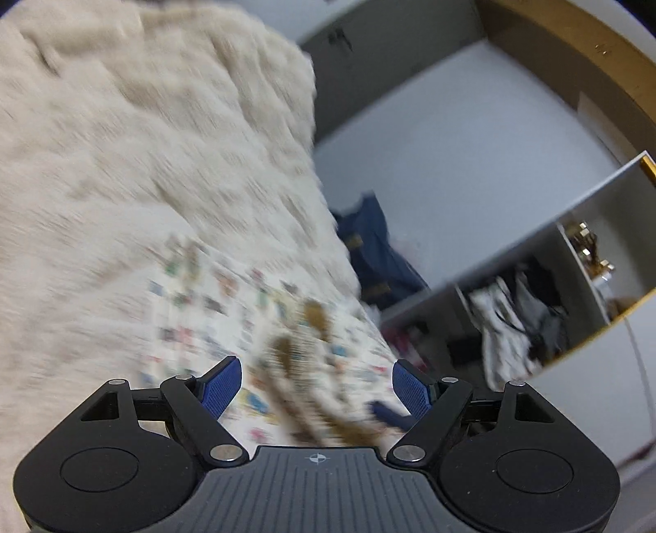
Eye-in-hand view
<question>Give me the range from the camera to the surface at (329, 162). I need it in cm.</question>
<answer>221.9 centimetres.</answer>
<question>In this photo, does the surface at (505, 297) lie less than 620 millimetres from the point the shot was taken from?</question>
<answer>No.</answer>
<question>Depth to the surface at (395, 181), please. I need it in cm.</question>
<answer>189.5 centimetres.</answer>
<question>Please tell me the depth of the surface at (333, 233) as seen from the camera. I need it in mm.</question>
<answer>552 millimetres.</answer>
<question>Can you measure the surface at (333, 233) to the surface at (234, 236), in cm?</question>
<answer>29.1 centimetres.</answer>
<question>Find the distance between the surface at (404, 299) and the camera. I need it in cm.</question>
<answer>137.4 centimetres.</answer>
